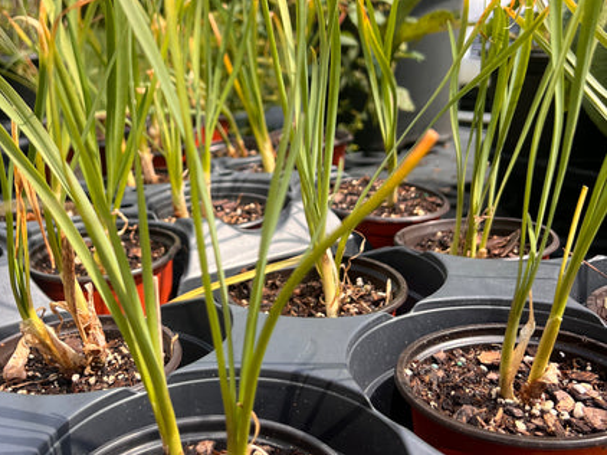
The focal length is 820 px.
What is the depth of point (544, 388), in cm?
37.6
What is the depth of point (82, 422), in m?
0.364
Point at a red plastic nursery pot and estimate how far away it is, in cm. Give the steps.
Position in the image: (98, 301)
Edge pixels: (33, 280), (173, 264)
Size in pixels = √((173 − 33)² + (280 − 264)²) = 141 px
Actual size ≈ 9.5 cm
Depth = focal length × actual size / size in pixels = 820 × 9.5 / 141 = 55.2 cm
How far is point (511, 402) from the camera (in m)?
0.374
